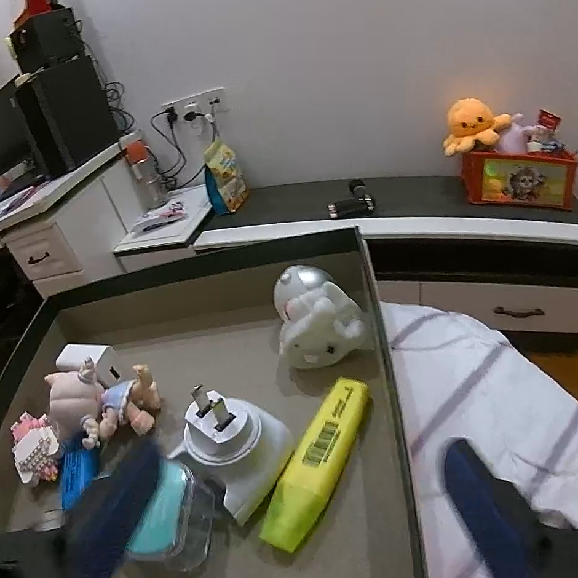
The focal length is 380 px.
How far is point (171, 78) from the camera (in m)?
1.011
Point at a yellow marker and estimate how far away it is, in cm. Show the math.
Location: (316, 463)
Edges: (292, 453), (341, 476)
Size in the image = sqrt((341 - 292)^2 + (476 - 453)^2) = 54 px
True size ≈ 2.7 cm
Distance = focal length * true size / size in the image = 380 * 2.7 / 54 = 19.0 cm
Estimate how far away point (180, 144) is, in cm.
118.7
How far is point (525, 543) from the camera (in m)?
0.060
